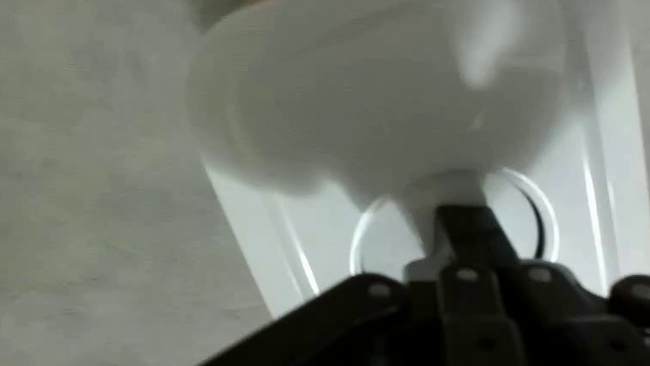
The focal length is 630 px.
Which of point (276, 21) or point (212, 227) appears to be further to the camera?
point (212, 227)

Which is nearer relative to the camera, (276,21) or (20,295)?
(276,21)

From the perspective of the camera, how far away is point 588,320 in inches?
4.05

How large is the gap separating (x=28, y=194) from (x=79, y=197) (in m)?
0.025

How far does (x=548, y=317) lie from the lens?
0.356 feet

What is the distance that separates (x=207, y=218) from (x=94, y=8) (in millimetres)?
121

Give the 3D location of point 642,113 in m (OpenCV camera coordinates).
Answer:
(0.171, -0.038, 0.328)

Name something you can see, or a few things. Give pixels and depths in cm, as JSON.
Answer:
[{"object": "round button", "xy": [389, 242], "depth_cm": 17.5}]

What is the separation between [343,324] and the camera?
10.9 cm

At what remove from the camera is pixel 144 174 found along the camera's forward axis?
33.7 centimetres

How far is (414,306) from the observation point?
124mm

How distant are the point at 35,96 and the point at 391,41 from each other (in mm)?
229

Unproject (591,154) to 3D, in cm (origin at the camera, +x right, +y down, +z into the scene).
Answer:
(7.0, -0.7, 16.0)

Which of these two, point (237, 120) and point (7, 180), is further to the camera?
point (7, 180)

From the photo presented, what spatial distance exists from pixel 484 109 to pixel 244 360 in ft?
0.301

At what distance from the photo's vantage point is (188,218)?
349 mm

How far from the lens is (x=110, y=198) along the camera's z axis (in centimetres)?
34.3

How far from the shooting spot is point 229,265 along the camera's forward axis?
1.191ft
